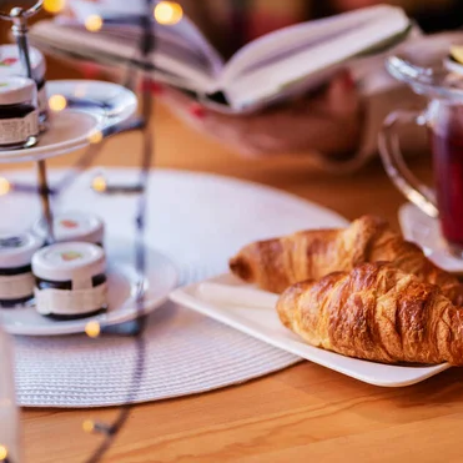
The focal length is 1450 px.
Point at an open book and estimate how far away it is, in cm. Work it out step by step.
Position in the image: (201, 60)
Endpoints: (29, 34), (403, 38)
Size in the image = sqrt((403 - 29)**2 + (38 - 34)**2) = 374 px
Actual size ~ 25.3 cm
Distance = focal length * actual size / size in the image = 1450 * 25.3 / 374 = 98.1 cm
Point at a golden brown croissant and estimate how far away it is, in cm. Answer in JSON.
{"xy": [338, 256], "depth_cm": 85.2}
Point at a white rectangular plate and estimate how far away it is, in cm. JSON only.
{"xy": [353, 368], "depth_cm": 78.0}
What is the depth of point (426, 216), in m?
1.002
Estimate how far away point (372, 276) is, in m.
0.789
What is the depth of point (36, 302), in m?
0.831
